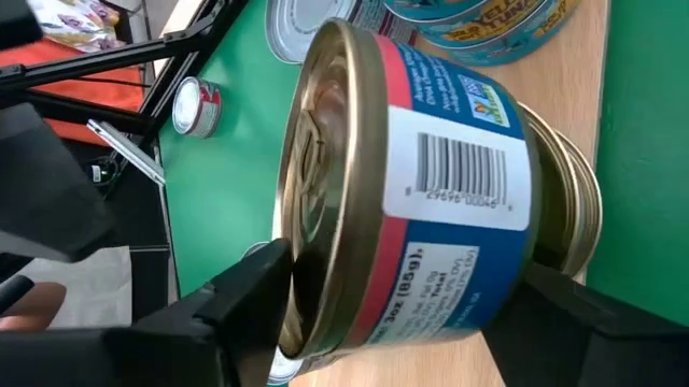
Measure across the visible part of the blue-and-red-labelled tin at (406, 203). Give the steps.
Physical span ≈ 6.5 cm
Opposite edges: (387, 343), (428, 56)
Span in pixels = √((428 - 387)² + (343 - 56)²) = 290 px
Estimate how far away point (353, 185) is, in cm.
6.1
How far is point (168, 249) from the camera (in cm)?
58.0
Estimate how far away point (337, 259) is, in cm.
6.4
